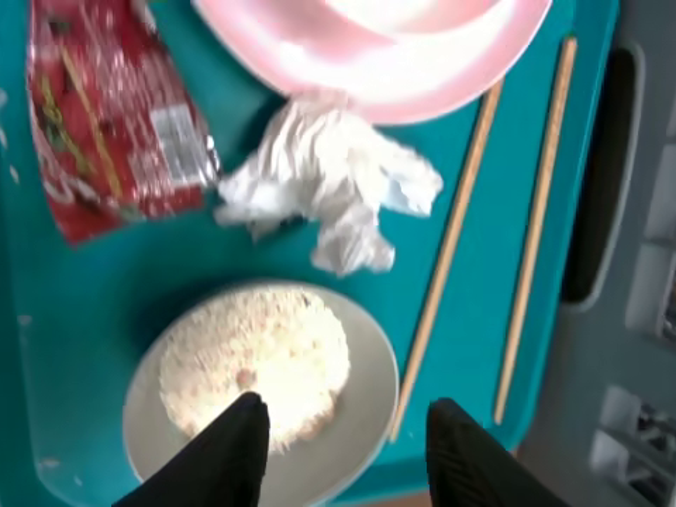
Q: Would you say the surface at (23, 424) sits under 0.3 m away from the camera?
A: Yep
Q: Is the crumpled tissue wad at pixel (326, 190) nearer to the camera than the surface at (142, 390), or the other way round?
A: crumpled tissue wad at pixel (326, 190)
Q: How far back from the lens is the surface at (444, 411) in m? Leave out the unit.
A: 0.084
